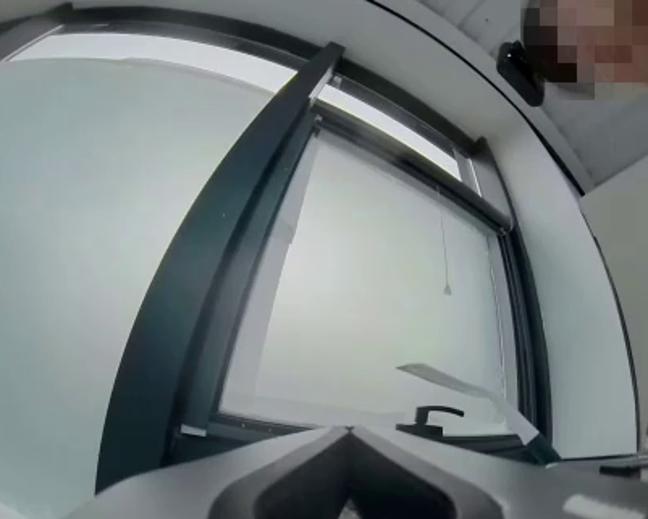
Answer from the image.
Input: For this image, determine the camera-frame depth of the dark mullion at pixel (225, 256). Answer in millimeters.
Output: roughly 349mm
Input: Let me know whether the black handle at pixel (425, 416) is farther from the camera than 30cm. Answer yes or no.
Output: yes
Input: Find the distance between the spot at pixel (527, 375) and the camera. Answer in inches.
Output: roughly 19.9in
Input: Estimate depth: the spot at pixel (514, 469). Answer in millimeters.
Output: roughly 43mm
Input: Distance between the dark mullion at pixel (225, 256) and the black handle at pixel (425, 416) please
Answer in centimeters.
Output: roughly 46.9cm
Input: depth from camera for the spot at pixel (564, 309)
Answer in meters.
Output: roughly 0.531m
